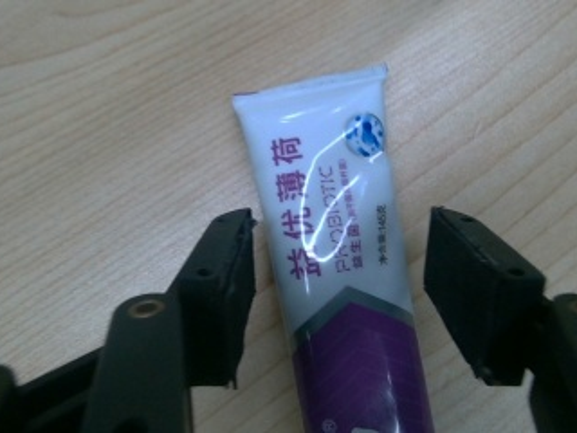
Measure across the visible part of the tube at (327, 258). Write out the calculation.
Physical size ≈ 3.6 cm
Opposite edges: (272, 266), (403, 249)
Size in the image = √((403 − 272)² + (266 − 249)²) = 132 px
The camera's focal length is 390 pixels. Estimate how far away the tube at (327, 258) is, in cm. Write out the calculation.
Distance = focal length × physical size / size in the image = 390 × 3.6 / 132 = 10.6 cm
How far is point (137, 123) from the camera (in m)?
0.12
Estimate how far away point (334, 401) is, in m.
0.10
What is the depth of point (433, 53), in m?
0.12
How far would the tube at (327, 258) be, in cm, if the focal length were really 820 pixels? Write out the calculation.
Distance = focal length × physical size / size in the image = 820 × 3.6 / 132 = 22.4 cm
